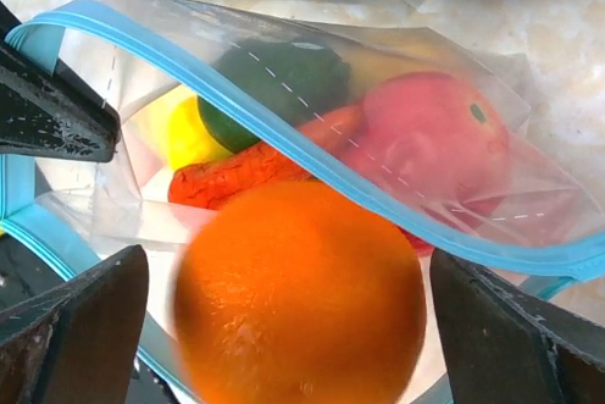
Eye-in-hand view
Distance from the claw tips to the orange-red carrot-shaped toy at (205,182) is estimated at 11.3 cm.
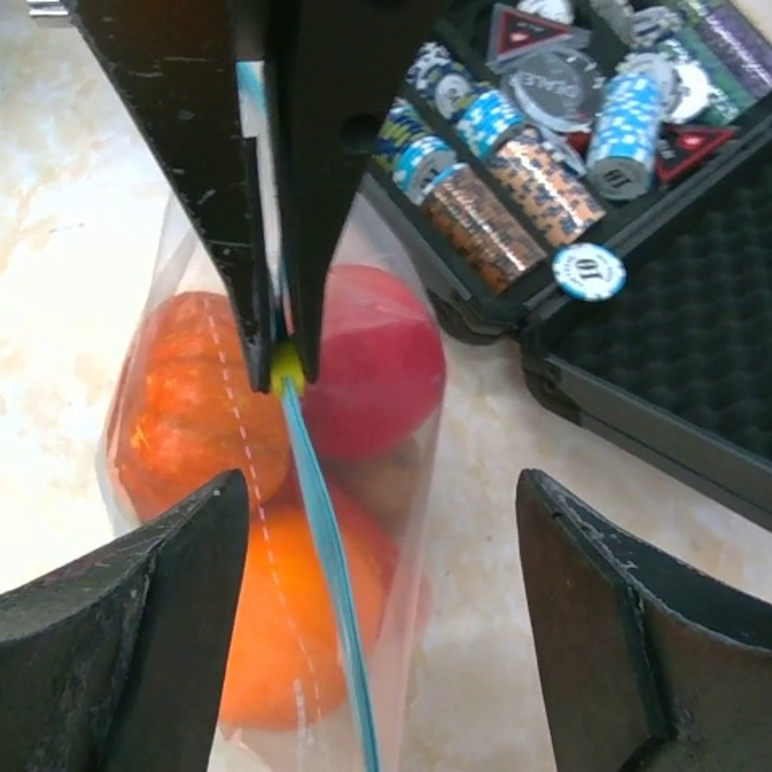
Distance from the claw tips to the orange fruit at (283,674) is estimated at 8.6 cm.
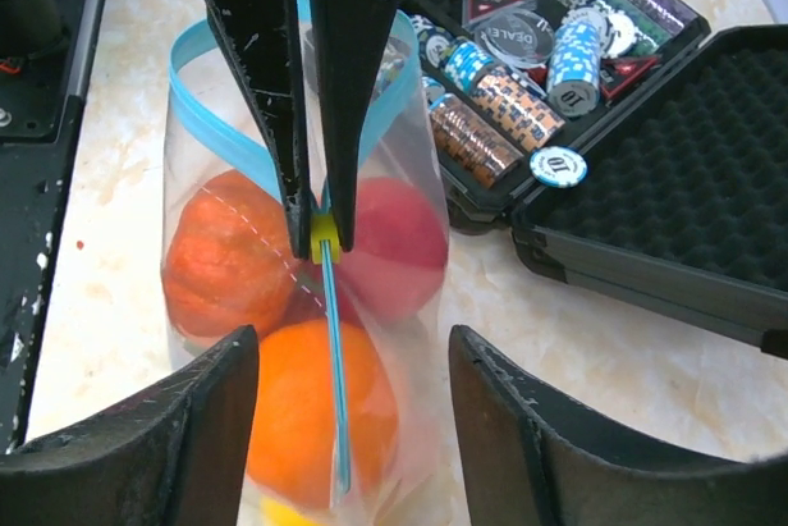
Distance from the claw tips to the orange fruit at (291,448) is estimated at 5.9 cm.
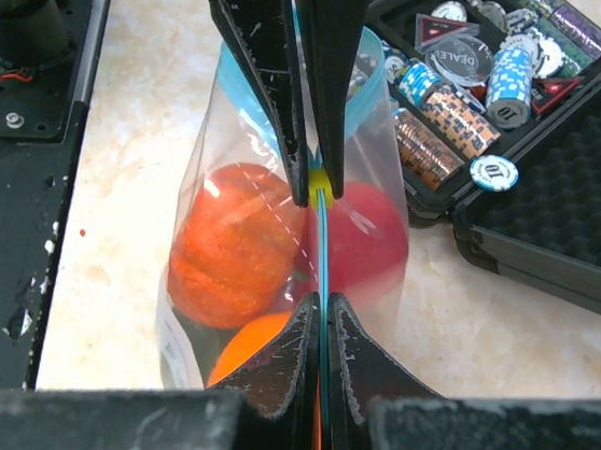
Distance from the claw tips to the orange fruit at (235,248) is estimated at 6.0 cm.
